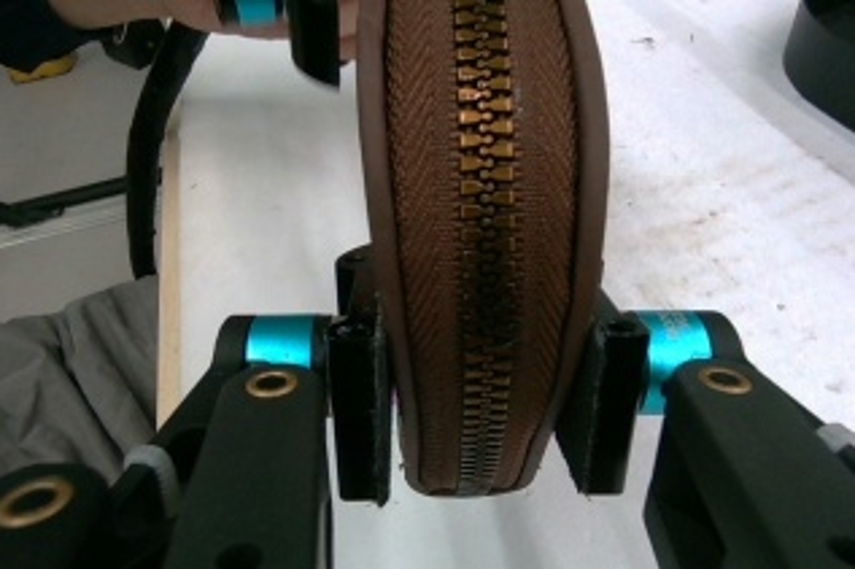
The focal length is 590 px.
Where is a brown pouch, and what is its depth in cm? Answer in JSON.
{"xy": [484, 120], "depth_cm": 7.7}
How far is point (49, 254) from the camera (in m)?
1.630
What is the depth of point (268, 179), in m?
0.283
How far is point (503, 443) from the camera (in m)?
0.097
